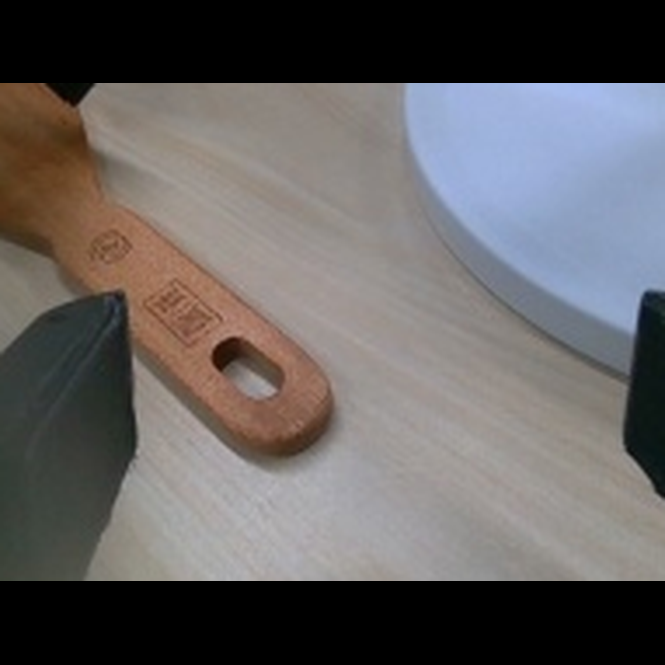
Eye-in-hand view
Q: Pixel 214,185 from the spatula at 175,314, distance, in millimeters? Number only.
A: 55
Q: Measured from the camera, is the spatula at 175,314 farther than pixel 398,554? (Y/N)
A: Y
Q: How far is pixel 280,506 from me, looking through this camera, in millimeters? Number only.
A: 155
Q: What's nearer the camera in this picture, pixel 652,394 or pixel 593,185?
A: pixel 652,394
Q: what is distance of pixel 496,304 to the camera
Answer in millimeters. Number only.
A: 179
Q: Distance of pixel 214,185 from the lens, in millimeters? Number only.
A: 221
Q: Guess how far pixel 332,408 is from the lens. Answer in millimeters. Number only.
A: 167
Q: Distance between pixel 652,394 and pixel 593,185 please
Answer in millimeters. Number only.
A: 102
